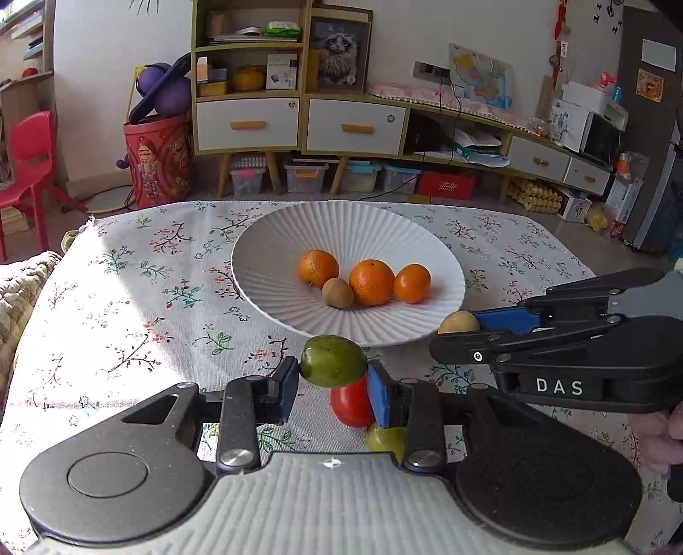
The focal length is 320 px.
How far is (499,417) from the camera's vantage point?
0.081 m

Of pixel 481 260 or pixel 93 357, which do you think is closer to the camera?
pixel 93 357

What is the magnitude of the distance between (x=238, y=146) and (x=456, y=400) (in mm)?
1147

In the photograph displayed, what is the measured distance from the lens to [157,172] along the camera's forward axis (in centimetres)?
99.1

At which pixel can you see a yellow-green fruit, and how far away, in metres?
[386,438], 0.175 metres

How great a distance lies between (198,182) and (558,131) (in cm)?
188.0

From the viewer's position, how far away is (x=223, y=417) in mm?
78

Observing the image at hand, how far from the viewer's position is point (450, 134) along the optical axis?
1220mm

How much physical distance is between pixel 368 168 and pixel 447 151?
1.175ft

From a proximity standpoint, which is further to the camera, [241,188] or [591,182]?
[591,182]

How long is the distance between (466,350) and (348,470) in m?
0.118

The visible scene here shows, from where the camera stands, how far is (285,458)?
61 mm

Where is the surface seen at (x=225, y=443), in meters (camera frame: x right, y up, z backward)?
(-0.025, -0.036, -0.067)

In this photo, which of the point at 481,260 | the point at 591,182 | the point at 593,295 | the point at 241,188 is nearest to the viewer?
the point at 593,295

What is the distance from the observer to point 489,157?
46.81 inches

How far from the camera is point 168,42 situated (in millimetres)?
857

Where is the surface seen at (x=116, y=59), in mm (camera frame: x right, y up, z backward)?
(-919, 991, -832)

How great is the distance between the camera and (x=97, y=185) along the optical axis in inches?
45.69

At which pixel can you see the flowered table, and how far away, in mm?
(128,299), 261 mm
